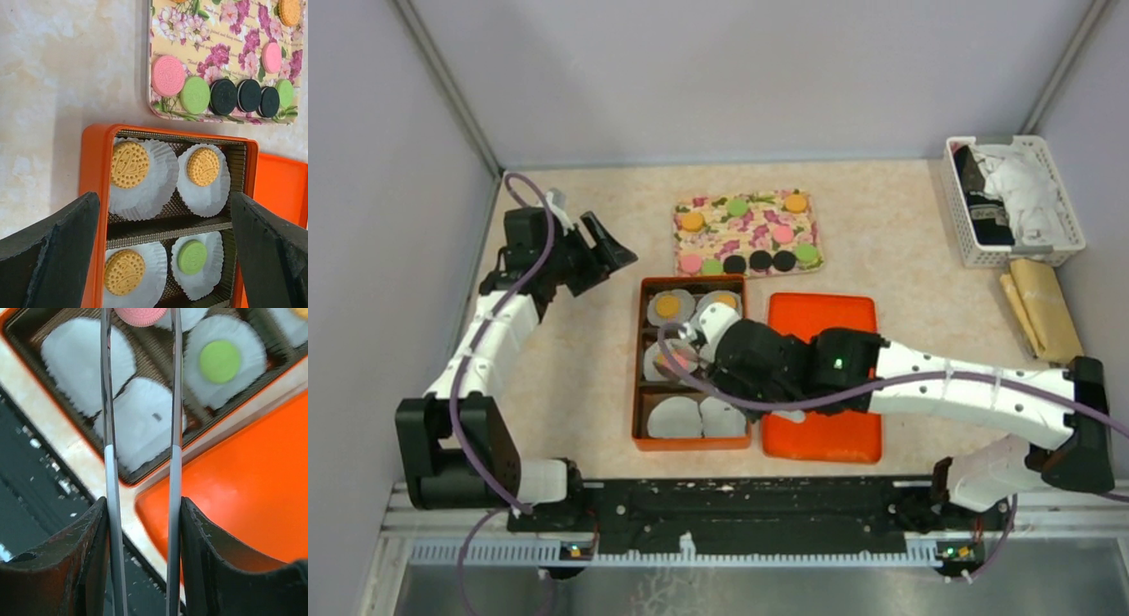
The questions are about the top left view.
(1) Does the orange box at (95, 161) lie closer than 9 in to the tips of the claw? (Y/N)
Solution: Y
